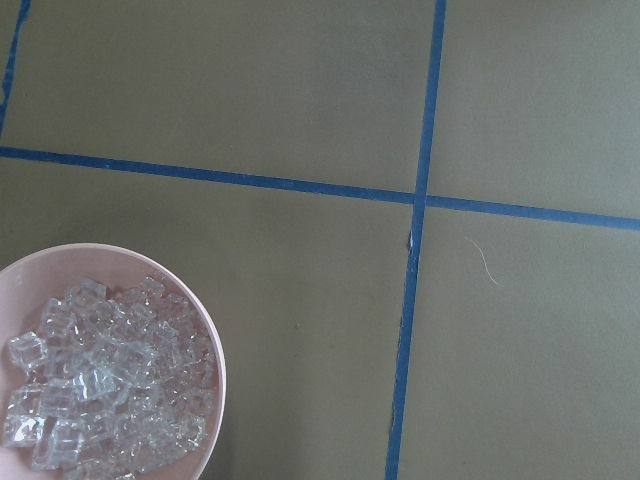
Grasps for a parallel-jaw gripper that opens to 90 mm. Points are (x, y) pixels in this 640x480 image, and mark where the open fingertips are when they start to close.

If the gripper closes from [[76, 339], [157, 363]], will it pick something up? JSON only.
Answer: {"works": false, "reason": "slips"}

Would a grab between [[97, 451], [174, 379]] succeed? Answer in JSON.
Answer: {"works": false, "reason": "misses"}

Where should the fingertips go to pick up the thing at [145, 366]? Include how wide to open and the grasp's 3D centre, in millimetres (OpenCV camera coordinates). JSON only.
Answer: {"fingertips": [[109, 339], [117, 411]], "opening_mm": 55, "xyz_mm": [-161, 106, 358]}

